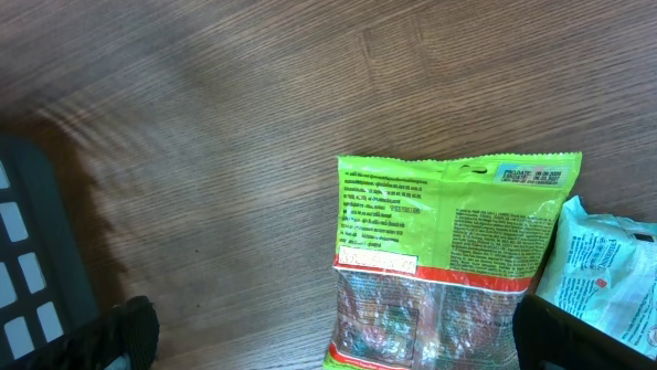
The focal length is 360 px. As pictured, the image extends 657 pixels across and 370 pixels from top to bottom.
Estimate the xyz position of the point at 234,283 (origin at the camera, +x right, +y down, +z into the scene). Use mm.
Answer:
(-72, 76, 278)

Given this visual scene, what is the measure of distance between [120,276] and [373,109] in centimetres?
24.1

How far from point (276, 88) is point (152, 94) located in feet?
0.315

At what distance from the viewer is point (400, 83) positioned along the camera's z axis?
241mm

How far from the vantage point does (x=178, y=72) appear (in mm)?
266

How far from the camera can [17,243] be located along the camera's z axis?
24.1 centimetres

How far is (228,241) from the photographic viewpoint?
10.82 inches

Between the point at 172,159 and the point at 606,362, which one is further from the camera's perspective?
the point at 172,159

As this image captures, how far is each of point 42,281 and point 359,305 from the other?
0.221 metres

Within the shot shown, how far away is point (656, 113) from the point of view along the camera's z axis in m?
0.217

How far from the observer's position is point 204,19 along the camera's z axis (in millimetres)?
258

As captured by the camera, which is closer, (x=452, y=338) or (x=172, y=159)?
(x=452, y=338)

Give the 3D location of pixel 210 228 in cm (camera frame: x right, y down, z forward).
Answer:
(-9.0, 3.3, 27.6)

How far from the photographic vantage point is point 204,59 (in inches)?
10.30

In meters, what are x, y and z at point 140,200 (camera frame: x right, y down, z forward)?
(-0.147, 0.012, 0.283)

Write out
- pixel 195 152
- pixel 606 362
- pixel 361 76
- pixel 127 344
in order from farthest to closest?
pixel 195 152, pixel 361 76, pixel 127 344, pixel 606 362

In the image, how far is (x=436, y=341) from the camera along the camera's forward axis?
8.92 inches

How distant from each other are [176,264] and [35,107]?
16.8 cm

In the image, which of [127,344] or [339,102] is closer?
[127,344]

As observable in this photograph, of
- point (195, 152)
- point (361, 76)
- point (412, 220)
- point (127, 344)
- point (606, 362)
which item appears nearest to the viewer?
point (606, 362)

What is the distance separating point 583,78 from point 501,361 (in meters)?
0.187

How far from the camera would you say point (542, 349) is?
0.080 m

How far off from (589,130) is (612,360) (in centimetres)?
21.3
